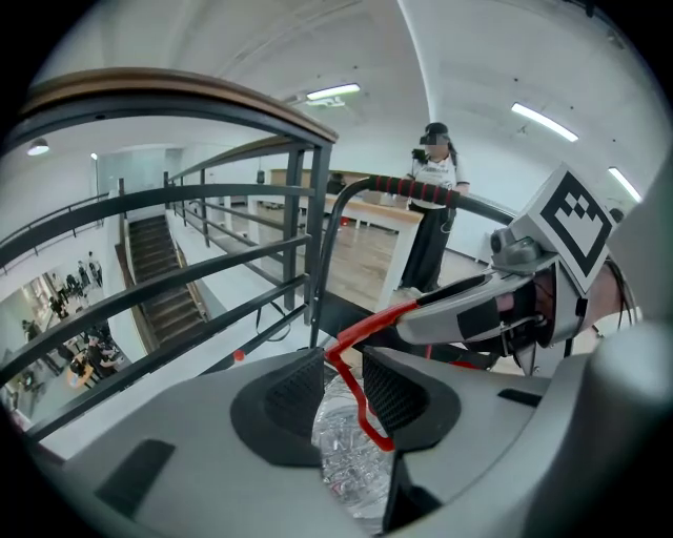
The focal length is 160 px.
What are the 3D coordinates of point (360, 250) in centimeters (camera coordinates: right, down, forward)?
(26.9, -29.0, 242.6)

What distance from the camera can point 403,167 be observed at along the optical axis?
3.361 m

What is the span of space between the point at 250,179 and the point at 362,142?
382.7cm

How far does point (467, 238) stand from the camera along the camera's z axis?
3.175 meters

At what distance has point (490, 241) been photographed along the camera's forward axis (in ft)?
8.798

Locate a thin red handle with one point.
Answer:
(350,376)

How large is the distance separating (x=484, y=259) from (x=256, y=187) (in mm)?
4529

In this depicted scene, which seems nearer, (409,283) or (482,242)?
(409,283)

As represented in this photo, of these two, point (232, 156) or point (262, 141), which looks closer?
point (262, 141)

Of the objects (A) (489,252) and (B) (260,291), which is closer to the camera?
(B) (260,291)

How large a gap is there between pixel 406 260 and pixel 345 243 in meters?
2.006

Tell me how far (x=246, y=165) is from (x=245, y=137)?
108.6 cm

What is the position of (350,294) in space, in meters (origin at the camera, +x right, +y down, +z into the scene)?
(0.070, 0.219, 1.365)

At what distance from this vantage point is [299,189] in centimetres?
47.8

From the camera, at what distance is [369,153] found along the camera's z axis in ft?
11.848

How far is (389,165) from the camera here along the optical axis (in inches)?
137.54

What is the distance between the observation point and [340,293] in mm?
1354

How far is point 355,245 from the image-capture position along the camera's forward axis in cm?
259.9
